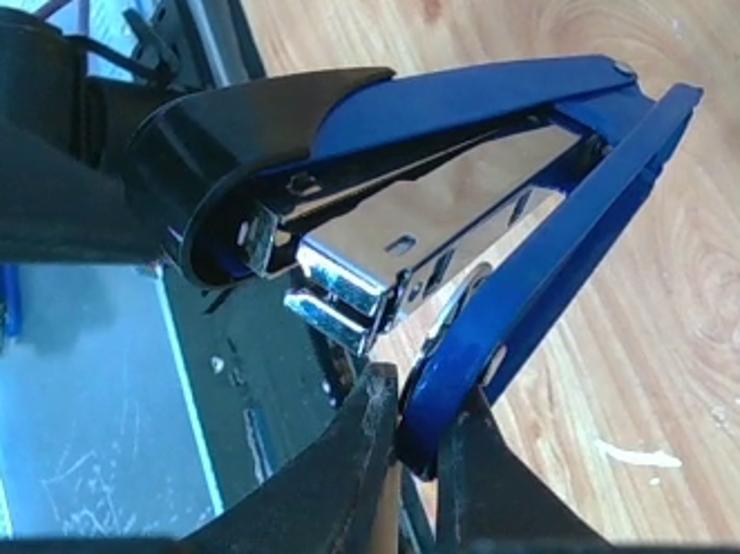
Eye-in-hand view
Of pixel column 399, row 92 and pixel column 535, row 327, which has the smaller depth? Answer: pixel column 535, row 327
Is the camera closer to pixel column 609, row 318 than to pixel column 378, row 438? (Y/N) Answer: N
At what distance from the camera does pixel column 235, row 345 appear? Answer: about 48.8 centimetres
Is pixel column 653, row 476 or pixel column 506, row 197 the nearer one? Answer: pixel column 506, row 197
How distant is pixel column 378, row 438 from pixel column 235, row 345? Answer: about 38.5 centimetres
